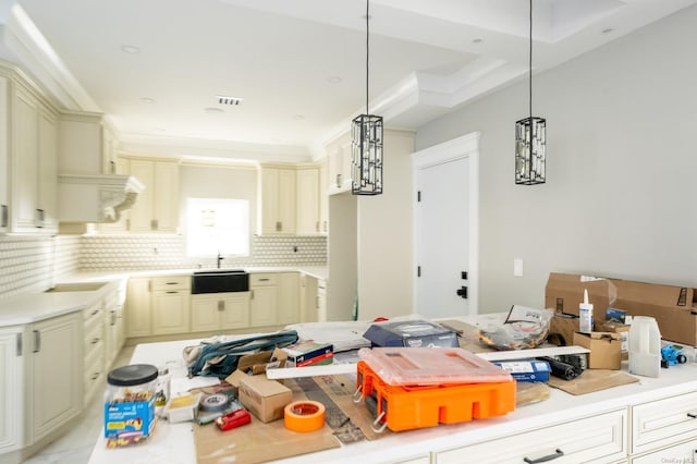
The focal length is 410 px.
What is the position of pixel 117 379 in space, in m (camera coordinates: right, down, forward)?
(-0.57, 0.36, 1.01)

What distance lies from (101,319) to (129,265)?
2079mm

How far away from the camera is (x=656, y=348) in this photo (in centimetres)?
152

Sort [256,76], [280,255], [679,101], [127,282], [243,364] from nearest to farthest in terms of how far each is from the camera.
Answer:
[243,364] < [679,101] < [256,76] < [127,282] < [280,255]

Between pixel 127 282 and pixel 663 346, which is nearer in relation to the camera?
pixel 663 346

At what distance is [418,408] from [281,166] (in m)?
5.21

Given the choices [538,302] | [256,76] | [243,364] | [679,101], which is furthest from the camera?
[256,76]

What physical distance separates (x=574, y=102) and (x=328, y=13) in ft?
5.43

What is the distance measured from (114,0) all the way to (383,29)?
60.4 inches

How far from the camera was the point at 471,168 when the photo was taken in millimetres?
3479

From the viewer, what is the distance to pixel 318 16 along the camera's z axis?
215 centimetres

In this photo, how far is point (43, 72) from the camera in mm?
3002

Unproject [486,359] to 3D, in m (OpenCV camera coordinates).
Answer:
(0.45, 0.42, 1.34)

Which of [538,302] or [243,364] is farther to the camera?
[538,302]

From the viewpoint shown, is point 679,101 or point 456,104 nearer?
point 679,101

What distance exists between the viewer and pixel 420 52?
3.02 meters

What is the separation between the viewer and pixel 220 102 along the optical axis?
4.11m

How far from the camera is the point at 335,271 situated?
509 cm

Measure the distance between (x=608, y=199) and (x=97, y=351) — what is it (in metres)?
4.00

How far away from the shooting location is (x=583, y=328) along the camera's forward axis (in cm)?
169

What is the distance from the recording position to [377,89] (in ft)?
12.3

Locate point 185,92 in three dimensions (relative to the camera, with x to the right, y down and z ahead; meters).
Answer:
(-1.50, -1.29, 3.81)

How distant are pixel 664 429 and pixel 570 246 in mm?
1378
